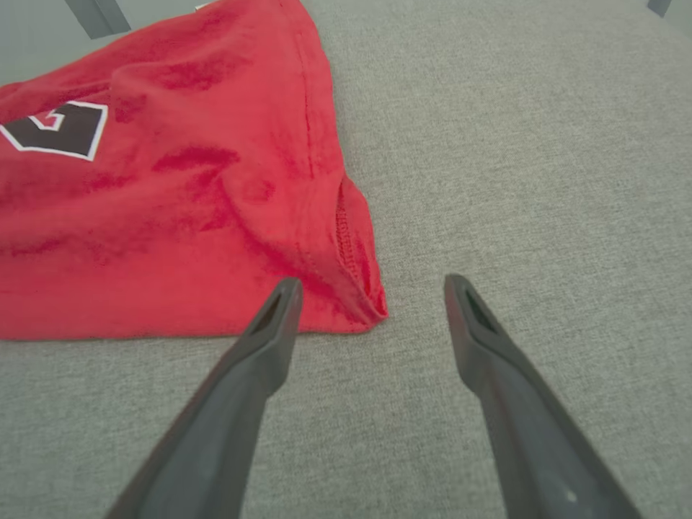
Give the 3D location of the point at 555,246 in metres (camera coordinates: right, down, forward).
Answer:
(0.092, -0.005, 0.151)

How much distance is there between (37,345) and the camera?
154mm

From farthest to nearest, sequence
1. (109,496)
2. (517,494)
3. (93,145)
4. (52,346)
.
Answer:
(93,145)
(52,346)
(109,496)
(517,494)

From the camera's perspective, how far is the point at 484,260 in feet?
0.496

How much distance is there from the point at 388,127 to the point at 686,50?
0.723 feet

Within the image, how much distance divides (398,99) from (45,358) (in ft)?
0.720

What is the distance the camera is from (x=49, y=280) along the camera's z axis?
0.160 m

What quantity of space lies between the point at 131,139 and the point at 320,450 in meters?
0.181

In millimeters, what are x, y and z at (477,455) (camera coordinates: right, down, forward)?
(45, 67, 120)

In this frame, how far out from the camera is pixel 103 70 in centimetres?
23.7

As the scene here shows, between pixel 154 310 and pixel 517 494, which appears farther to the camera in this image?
pixel 154 310

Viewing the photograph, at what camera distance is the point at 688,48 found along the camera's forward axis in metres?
0.223

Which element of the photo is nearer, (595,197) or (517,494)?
(517,494)

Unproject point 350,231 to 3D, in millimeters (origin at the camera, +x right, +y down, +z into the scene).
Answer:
(2, -12, 155)

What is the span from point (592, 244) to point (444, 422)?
0.100 meters

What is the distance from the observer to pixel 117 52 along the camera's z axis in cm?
24.5

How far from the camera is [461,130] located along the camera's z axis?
193 mm

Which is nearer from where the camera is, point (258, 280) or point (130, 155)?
point (258, 280)

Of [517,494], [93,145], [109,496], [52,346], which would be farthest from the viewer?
[93,145]

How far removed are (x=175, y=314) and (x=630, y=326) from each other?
0.596ft

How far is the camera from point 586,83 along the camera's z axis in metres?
0.207

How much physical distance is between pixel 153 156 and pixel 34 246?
2.68 inches

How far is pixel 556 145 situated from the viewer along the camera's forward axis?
18.0 centimetres
